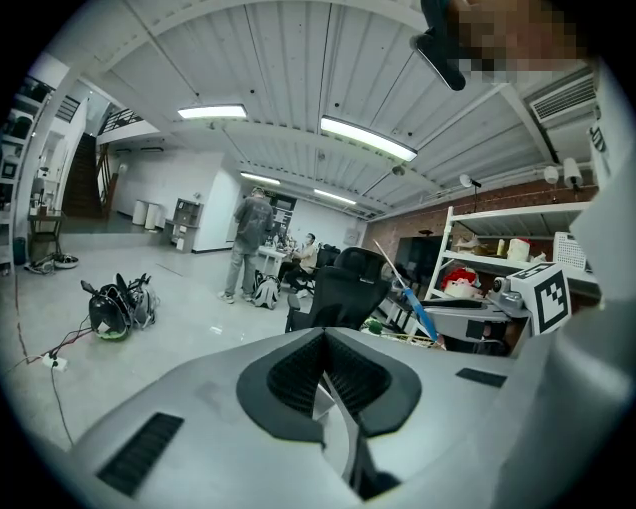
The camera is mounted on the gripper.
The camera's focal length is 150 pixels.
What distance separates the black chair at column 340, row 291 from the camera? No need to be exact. Approximately 3 feet
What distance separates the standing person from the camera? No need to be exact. Approximately 6 feet
